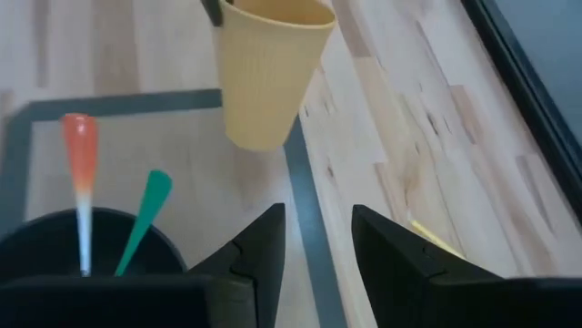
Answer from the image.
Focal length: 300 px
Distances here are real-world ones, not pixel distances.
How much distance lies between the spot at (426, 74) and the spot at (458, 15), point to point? 5.8 inches
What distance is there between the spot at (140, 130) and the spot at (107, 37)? 5.0 inches
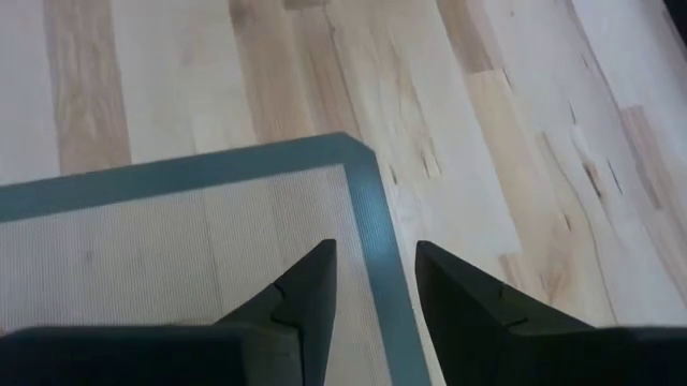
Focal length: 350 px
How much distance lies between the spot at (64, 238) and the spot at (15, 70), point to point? 5.2 inches
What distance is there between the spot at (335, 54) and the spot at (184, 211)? 6.6 inches
